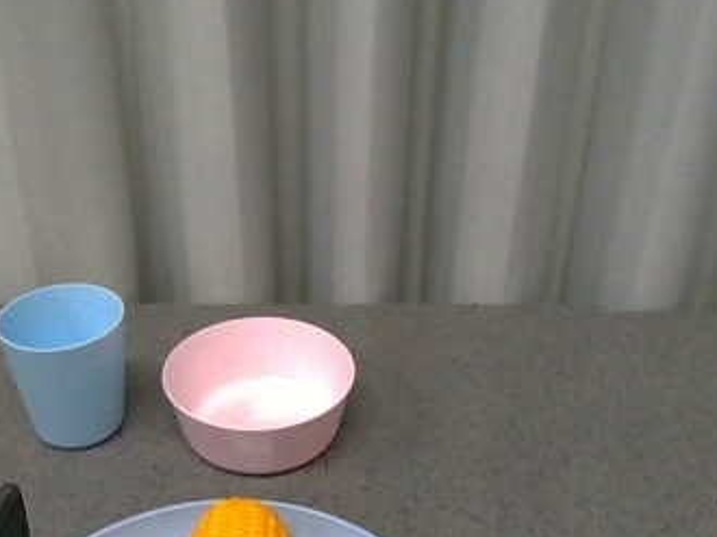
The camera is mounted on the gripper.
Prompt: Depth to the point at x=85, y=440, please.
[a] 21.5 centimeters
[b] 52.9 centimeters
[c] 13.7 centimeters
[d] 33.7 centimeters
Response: b

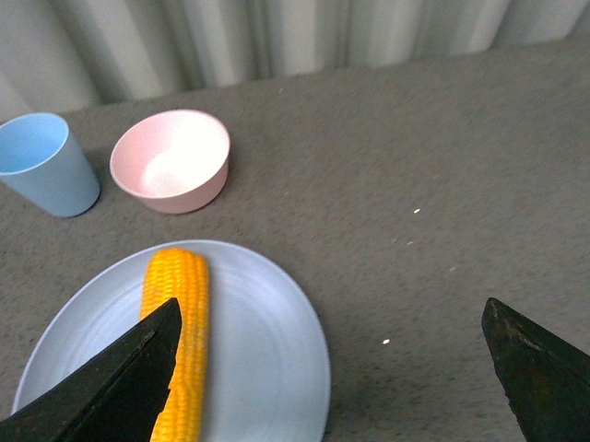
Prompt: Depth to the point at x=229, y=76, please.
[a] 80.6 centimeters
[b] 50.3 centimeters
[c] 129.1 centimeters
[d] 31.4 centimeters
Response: b

